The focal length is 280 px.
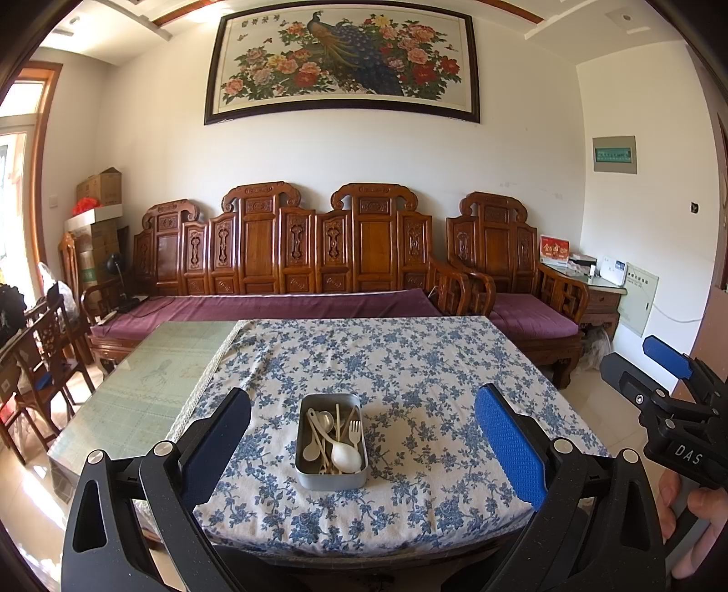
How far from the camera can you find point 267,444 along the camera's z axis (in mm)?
496

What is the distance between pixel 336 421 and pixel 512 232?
1699 mm

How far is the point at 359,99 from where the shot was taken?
136.2 centimetres

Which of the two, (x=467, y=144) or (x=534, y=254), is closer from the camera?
(x=467, y=144)

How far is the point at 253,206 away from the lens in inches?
60.75

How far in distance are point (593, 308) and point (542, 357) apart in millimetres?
591

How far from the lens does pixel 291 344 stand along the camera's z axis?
87.0cm

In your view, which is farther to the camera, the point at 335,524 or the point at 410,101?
the point at 410,101

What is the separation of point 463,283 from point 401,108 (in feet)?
3.866

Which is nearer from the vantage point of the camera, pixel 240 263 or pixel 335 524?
pixel 335 524

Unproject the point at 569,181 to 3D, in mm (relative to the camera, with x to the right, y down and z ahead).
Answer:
(1605, -995, 1568)

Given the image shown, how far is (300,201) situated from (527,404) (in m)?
1.575

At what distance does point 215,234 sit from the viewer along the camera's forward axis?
1.565 meters

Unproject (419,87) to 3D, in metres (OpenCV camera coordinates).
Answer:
(0.352, -1.402, 1.331)

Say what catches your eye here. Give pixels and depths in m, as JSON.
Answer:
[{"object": "white spoon", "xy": [344, 456], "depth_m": 0.444}, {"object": "metal spoon", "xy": [324, 418], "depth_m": 0.547}, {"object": "grey metal tin", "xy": [331, 477], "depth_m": 0.389}, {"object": "blue-flowered tablecloth", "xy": [410, 364], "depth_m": 0.776}, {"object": "armchair", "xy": [523, 283], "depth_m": 1.699}, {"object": "white fork", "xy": [355, 431], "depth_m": 0.530}]

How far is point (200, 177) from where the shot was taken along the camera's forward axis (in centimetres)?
147.8

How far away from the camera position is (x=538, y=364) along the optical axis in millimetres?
1242

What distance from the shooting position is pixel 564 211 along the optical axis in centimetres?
165.7
